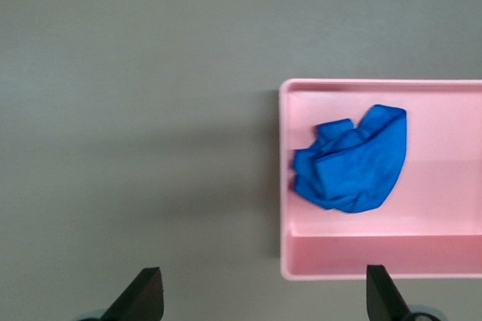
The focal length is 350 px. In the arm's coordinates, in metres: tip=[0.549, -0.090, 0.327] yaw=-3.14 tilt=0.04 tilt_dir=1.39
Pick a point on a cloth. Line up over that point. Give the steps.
Cloth: at (352, 166)
Spot straight below the gripper: (279, 150)
Gap right in the image ≈ 0.098 m
Gap up in the image ≈ -0.016 m
Image right, in the arm's axes = (cos(yaw), sin(yaw)) = (cos(-3.14), sin(-3.14)) = (-1.000, -0.002)
Image up, in the arm's axes = (-sin(yaw), cos(yaw)) = (0.002, -1.000)
Move = gap right * image right + gap up * image up = 0.098 * (-1.000, -0.002) + (-0.016) * (0.002, -1.000) = (-0.098, 0.016) m
Target = tip + move = (0.549, -0.090) + (-0.098, 0.016) = (0.451, -0.074) m
Length of the move = sqrt((-0.098)^2 + 0.016^2) = 0.099 m
Already lined up (within 0.02 m)? 0.099 >= 0.02, so no
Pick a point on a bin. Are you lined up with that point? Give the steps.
Bin: at (410, 268)
Spot straight below the gripper: (279, 150)
Gap right in the image ≈ 0.168 m
Gap up in the image ≈ -0.142 m
Image right, in the arm's axes = (cos(yaw), sin(yaw)) = (cos(-3.14), sin(-3.14)) = (-1.000, -0.002)
Image up, in the arm's axes = (-sin(yaw), cos(yaw)) = (0.002, -1.000)
Move = gap right * image right + gap up * image up = 0.168 * (-1.000, -0.002) + (-0.142) * (0.002, -1.000) = (-0.168, 0.142) m
Target = tip + move = (0.549, -0.090) + (-0.168, 0.142) = (0.381, 0.052) m
Length of the move = sqrt((-0.168)^2 + 0.142^2) = 0.220 m
Lined up (within 0.02 m)? 0.220 >= 0.02, so no
